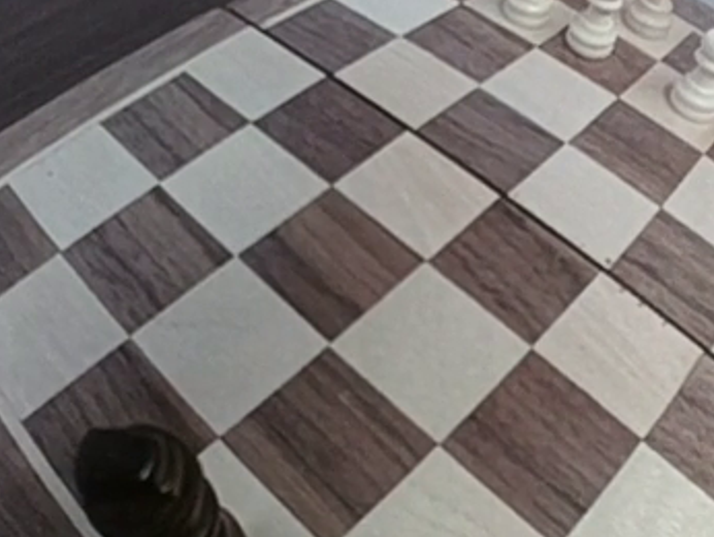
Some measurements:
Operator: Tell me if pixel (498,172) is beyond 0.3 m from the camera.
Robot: nope
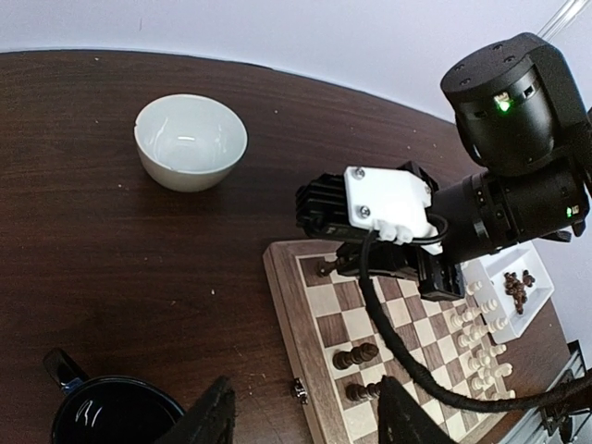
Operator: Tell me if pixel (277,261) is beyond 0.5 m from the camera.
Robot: nope
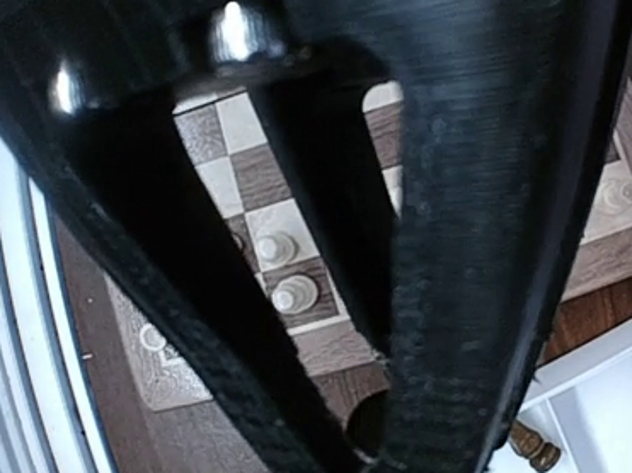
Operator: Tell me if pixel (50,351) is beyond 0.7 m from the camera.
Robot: nope
